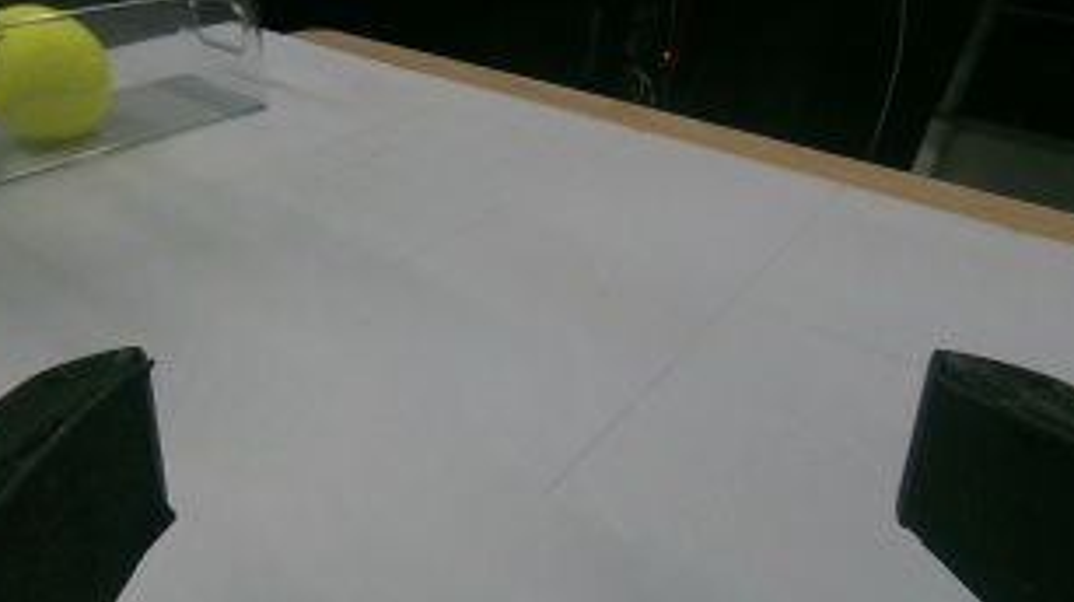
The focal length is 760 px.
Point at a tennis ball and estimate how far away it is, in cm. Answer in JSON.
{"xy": [40, 64], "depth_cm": 35.8}
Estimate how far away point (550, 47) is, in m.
1.496
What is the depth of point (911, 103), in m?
1.365
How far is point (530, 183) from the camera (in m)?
0.385
